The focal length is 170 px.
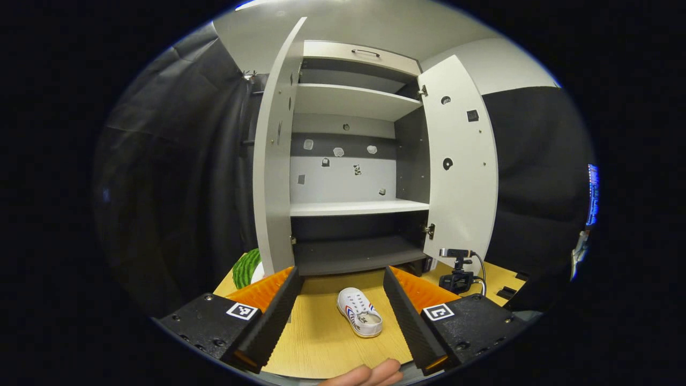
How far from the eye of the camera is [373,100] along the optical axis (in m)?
0.537

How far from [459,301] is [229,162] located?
106.5 centimetres

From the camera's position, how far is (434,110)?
451 millimetres

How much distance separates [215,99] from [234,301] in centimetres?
95.0

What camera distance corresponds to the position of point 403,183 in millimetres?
703

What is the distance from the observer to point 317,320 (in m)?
0.332

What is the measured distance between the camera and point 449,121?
394 millimetres

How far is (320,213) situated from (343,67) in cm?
63.0

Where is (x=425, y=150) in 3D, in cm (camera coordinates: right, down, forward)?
(29.1, -17.6, 53.4)

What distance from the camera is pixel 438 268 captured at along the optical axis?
569 mm

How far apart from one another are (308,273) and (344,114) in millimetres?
707

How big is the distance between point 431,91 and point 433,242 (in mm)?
588

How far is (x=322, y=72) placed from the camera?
525 millimetres

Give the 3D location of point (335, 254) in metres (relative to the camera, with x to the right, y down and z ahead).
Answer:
(-0.025, 0.233, 0.547)

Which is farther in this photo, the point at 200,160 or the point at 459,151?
the point at 200,160

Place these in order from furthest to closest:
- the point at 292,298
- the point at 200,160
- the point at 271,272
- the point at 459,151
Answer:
the point at 200,160 > the point at 459,151 > the point at 271,272 > the point at 292,298

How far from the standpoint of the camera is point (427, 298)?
82 mm

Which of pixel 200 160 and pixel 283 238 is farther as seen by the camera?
pixel 200 160

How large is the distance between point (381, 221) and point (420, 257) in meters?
0.300

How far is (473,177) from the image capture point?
0.334 metres

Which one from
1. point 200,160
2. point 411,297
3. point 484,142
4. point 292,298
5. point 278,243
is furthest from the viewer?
point 200,160

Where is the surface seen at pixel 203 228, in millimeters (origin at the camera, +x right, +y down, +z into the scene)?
(-606, 166, 545)

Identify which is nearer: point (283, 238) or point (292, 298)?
point (292, 298)
